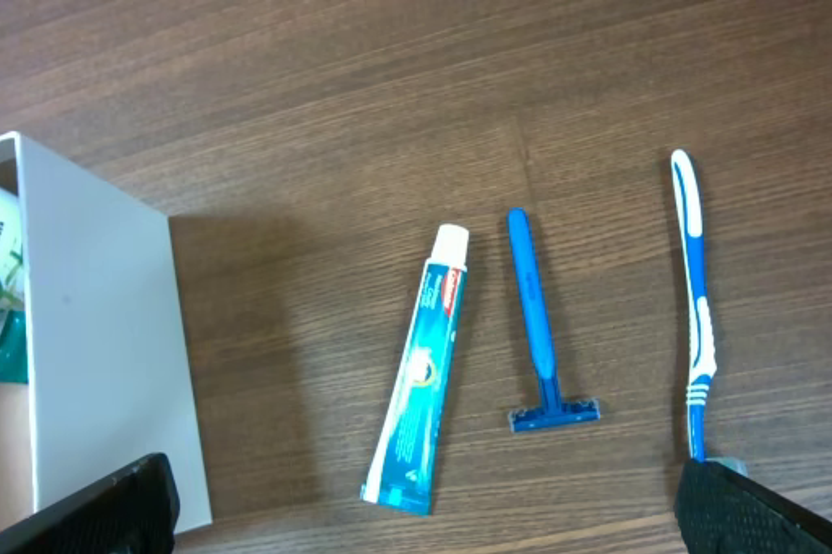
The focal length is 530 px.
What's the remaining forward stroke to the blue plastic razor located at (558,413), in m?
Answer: Approx. 0.129 meters.
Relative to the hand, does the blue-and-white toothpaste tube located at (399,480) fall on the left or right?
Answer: Left, judging by the image.
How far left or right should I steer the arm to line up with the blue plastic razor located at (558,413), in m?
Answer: 0.055 meters to the right, more or less.
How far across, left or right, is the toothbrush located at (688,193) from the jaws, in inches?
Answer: It's 4.9 inches to the right.
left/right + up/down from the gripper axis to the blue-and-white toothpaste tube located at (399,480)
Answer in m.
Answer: Move the gripper 0.020 meters to the left and 0.119 meters down.
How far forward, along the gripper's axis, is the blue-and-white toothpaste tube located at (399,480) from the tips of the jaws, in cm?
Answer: It's 12.2 centimeters.
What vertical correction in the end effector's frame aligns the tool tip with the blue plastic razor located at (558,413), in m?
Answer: The up/down move of the end effector in its own frame that lines it up with the blue plastic razor located at (558,413) is 0.084 meters down.
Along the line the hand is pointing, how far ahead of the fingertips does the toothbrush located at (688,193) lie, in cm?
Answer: Estimated 18.9 centimeters.
